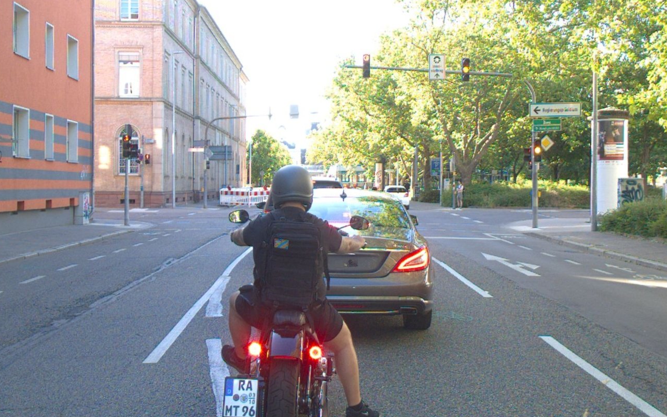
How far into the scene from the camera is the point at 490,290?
1222 cm

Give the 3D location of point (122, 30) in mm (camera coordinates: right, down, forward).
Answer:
(-12119, -9729, 47817)

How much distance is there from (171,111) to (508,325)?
44.1 metres

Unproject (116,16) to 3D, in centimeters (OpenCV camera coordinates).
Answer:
(-1246, -1049, 4781)

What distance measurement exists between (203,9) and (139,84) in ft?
45.1

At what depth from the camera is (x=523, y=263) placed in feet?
54.8

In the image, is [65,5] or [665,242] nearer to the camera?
[665,242]

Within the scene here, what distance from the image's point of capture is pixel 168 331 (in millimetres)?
8802

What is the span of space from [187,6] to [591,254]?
42762 mm

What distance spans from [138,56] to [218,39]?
23487 mm

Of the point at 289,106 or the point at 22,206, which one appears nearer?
the point at 22,206

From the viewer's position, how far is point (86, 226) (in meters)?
28.5

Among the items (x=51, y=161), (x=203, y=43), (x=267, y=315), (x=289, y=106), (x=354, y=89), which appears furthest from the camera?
(x=354, y=89)

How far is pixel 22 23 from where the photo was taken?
79.7 feet

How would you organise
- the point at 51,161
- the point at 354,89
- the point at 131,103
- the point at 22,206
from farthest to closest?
the point at 354,89
the point at 131,103
the point at 51,161
the point at 22,206

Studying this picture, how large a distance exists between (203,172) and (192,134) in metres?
4.36

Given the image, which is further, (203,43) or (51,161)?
(203,43)

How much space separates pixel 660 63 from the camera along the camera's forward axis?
2033 cm

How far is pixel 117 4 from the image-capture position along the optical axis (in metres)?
47.8

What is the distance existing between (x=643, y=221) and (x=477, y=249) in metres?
5.96

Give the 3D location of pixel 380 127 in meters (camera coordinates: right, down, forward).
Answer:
(4.10, -6.71, 72.76)

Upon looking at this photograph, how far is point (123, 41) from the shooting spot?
4789 centimetres

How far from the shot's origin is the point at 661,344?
8.41 m
